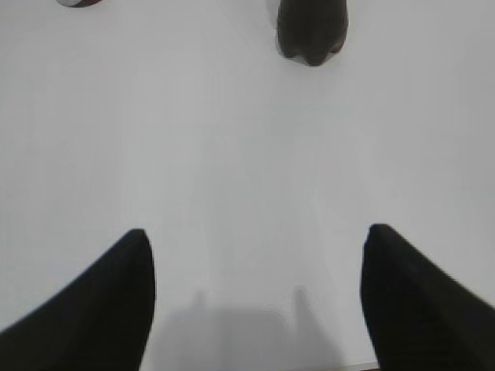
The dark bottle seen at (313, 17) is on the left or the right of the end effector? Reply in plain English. Right, as far as I can tell.
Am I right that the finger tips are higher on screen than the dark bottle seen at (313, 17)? No.
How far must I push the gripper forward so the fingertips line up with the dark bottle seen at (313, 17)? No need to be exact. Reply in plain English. Roughly 279 millimetres ahead of the tips.
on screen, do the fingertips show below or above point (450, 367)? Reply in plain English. The fingertips appear above point (450, 367) in the frame.
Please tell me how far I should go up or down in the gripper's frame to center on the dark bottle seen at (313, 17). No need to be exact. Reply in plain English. 25 millimetres up.
